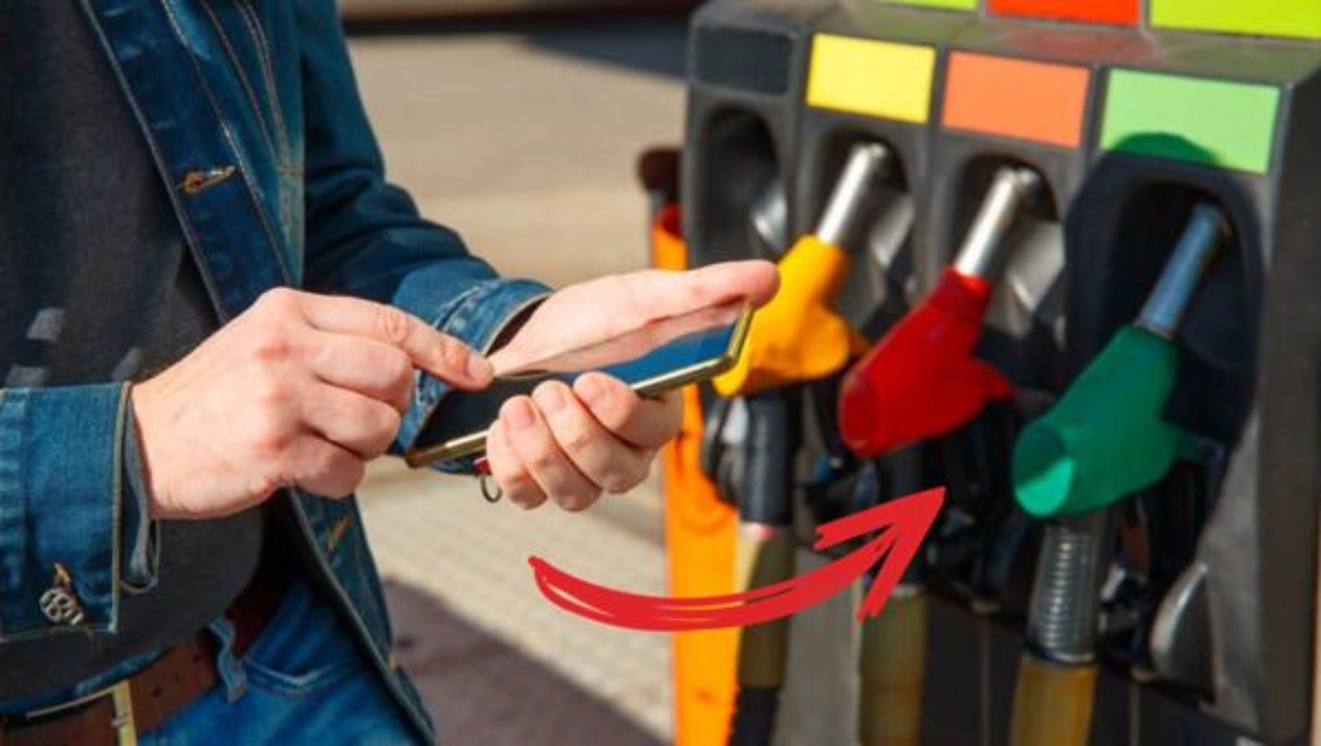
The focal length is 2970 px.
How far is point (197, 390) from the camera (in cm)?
168.0
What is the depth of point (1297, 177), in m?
1.99
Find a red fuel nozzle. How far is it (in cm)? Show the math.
Location: (936, 344)
Endpoints: (872, 456), (1031, 172)
Span in pixels = √((1031 - 872)² + (456 - 172)²) = 325 px
True span ≈ 23.7 cm
Distance from the camera = focal length × true span / span in pixels = 2970 × 23.7 / 325 = 216.6 cm
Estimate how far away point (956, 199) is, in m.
2.25
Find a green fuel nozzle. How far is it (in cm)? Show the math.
Location: (1119, 399)
Endpoints: (1051, 516), (1223, 216)
Span in pixels = √((1223 - 1051)² + (516 - 216)²) = 346 px
True span ≈ 24.0 cm
Distance from the camera = focal length × true span / span in pixels = 2970 × 24.0 / 346 = 206.0 cm
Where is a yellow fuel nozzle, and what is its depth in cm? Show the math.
Location: (809, 293)
Endpoints: (767, 388), (877, 144)
Span in pixels = √((877 - 767)² + (388 - 144)²) = 268 px
True span ≈ 20.3 cm
Distance from the camera = focal length × true span / span in pixels = 2970 × 20.3 / 268 = 225.0 cm
